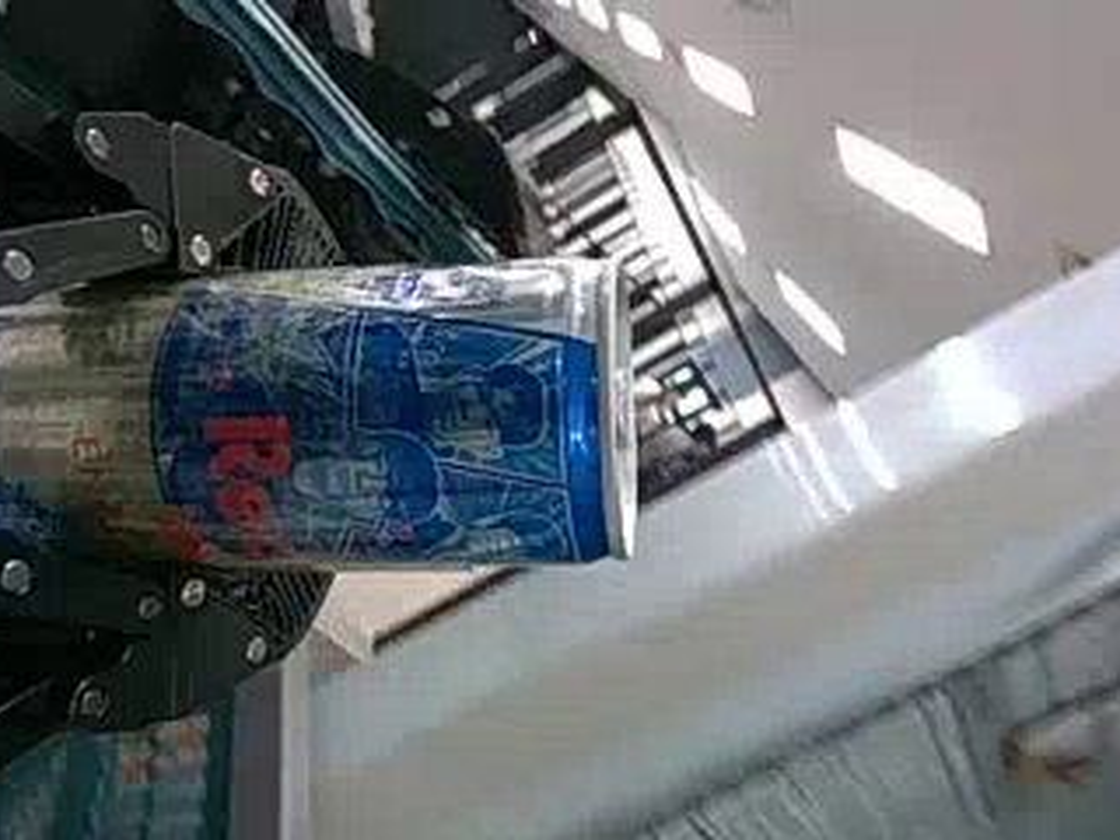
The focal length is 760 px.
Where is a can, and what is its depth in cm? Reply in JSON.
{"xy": [320, 414], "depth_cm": 11.4}
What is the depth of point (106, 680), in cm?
11.5
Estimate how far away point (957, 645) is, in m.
0.240
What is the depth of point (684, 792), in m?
0.255
